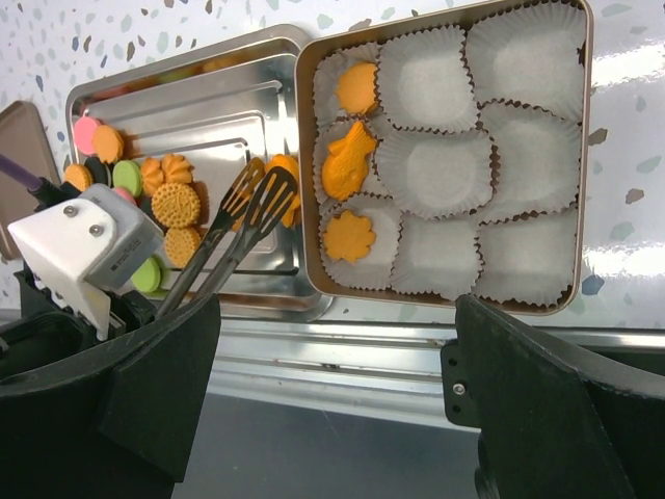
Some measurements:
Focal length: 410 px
which of point (491, 198) and point (221, 428) does the camera see from farther away
point (221, 428)
What is the distance between point (483, 173) and point (234, 168), measured point to point? Answer in cm. Number only.
23.7
Where along the depth axis is point (393, 432), counting from the camera? Answer in cm. Number only.
36.9
